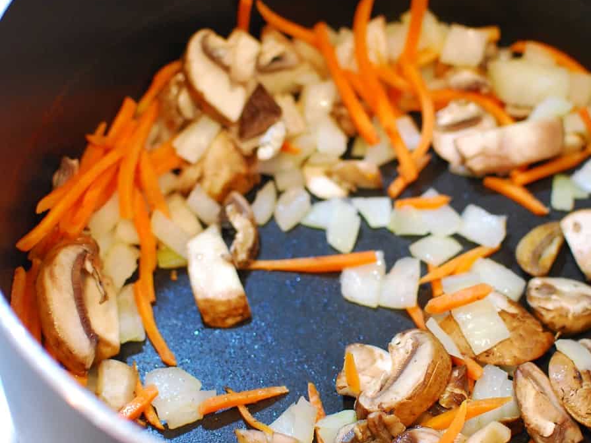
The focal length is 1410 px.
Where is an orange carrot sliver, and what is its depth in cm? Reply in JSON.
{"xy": [315, 263], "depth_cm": 48.8}
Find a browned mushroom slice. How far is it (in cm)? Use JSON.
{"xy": [77, 305], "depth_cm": 44.3}
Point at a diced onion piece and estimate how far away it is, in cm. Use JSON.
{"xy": [177, 395], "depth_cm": 45.0}
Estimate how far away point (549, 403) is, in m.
0.442
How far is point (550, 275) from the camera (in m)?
0.493
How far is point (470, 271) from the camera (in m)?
0.492
